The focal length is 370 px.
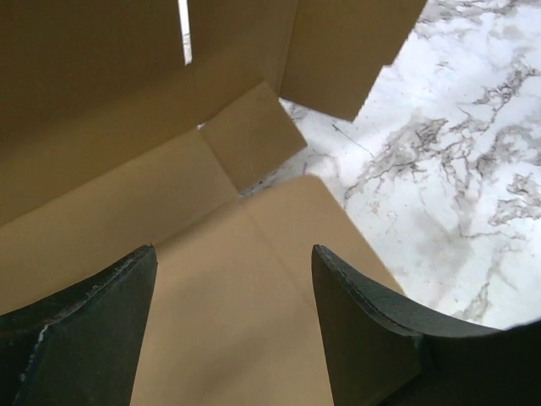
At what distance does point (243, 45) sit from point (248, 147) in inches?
2.79

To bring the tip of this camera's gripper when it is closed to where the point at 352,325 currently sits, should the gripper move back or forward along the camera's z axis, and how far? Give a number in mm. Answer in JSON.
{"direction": "back", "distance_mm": 54}

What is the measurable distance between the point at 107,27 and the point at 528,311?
0.335 meters

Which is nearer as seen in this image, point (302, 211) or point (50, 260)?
point (50, 260)

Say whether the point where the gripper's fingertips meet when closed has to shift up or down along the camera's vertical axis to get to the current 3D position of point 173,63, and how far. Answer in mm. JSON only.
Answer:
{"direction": "up", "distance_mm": 95}

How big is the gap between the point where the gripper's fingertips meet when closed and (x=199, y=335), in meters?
0.102

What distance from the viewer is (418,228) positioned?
0.290 meters

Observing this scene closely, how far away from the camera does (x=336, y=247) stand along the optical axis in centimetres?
26.2

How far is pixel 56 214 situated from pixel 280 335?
0.165m

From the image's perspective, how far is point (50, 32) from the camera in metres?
0.139

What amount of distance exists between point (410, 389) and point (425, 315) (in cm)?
2.3

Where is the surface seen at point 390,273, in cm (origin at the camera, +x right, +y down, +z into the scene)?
(8.6, 5.1, 26.8)

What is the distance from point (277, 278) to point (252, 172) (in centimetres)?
7.7

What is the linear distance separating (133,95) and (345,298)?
0.159 m

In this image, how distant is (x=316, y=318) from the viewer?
0.803 ft

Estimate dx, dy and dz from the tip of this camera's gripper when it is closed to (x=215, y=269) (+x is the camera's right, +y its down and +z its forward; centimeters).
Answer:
(-2.1, 2.3, 9.3)

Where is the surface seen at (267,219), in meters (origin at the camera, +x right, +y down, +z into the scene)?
(-0.002, 0.012, 0.259)

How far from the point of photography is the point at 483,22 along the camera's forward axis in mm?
407

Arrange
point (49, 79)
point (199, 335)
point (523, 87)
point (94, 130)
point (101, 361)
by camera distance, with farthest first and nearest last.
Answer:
point (523, 87), point (199, 335), point (94, 130), point (49, 79), point (101, 361)

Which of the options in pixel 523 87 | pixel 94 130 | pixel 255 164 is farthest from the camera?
pixel 523 87

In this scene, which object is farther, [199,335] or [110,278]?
[199,335]

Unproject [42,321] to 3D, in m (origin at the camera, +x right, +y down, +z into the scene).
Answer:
(-0.047, 0.024, 0.071)

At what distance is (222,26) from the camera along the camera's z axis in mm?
191

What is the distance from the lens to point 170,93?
212mm

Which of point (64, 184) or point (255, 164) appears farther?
point (255, 164)

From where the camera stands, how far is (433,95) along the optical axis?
34.9 cm

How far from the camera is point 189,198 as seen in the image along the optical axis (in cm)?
25.1
